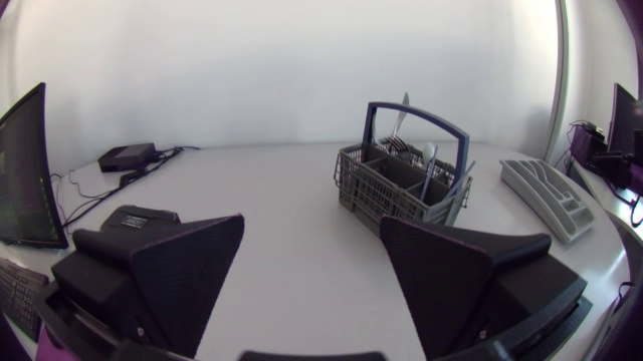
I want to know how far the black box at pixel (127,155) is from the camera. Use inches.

~23.3 in.

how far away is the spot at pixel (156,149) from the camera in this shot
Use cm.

~75.0 cm.

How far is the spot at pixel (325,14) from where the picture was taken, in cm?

~59.8 cm.

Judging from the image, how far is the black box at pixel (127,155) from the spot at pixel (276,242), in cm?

~63.3 cm.

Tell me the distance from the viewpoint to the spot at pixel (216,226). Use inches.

~3.1 in.

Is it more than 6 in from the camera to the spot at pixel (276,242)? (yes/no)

Yes.

